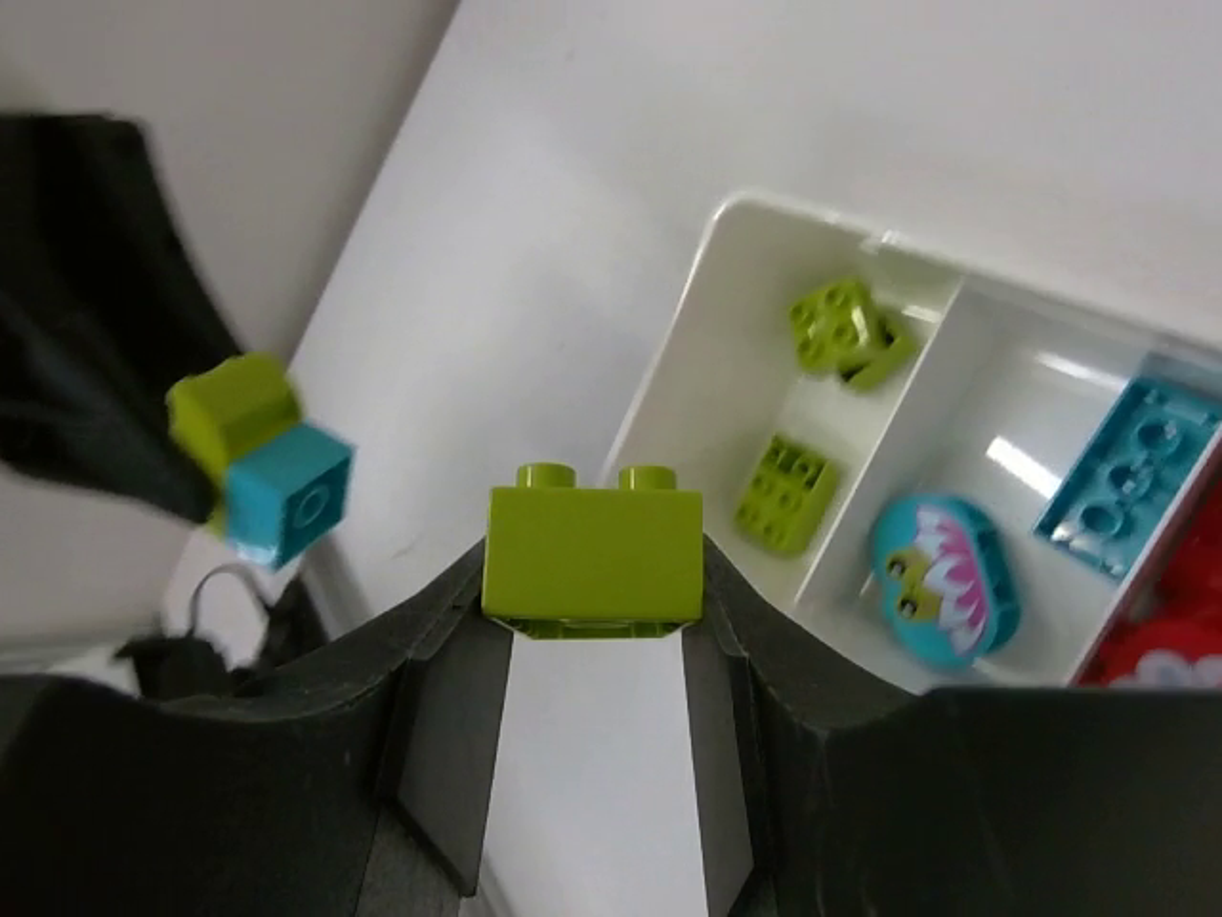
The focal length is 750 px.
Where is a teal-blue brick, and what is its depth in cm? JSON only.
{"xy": [287, 488], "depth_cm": 20.6}
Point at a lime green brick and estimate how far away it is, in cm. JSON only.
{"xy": [583, 562], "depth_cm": 11.2}
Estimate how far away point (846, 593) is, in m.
0.304
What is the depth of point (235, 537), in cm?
22.0
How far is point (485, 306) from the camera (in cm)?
52.2
